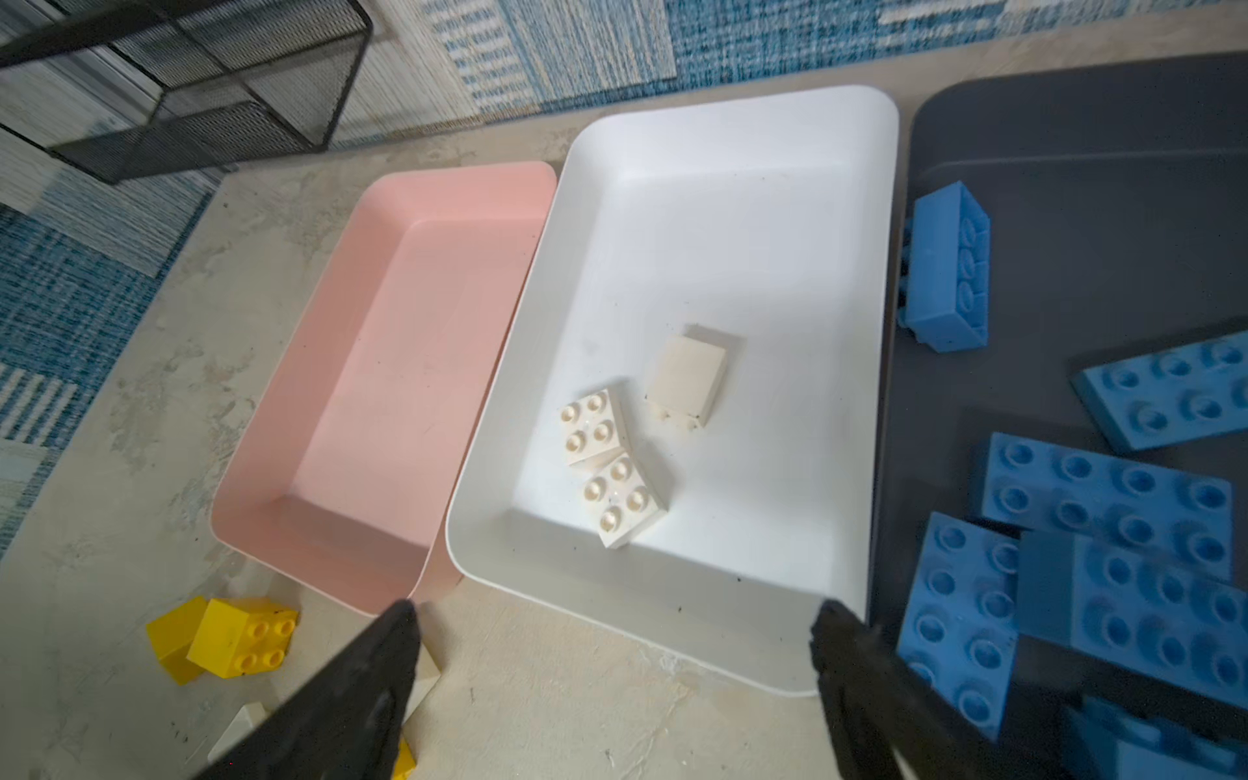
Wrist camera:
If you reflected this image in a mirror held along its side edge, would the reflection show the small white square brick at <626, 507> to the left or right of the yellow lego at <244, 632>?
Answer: Left
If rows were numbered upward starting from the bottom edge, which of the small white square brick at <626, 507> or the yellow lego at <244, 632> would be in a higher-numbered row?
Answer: The small white square brick
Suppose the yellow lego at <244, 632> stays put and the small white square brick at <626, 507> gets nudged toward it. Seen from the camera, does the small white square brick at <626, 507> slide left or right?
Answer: Left
